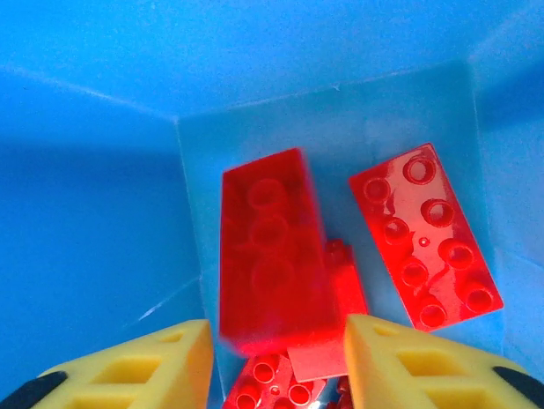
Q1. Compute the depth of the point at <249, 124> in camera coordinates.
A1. 15 cm

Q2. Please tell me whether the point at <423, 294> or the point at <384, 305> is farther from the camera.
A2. the point at <384, 305>

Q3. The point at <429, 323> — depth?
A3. 12 cm

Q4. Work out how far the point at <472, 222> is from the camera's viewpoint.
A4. 13 cm

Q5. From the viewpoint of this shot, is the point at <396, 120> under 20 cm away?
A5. yes

